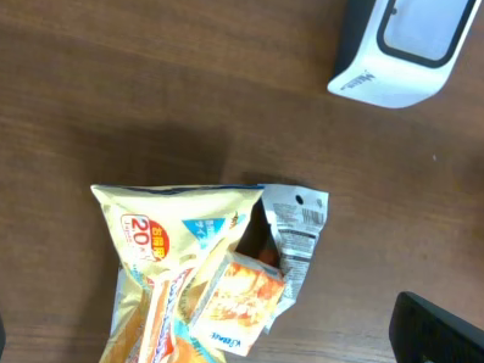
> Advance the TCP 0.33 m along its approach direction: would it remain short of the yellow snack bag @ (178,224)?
no
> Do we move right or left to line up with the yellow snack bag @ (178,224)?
left
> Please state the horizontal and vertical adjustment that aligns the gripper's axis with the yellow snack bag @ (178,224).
left: 0.015 m, then down: 0.084 m
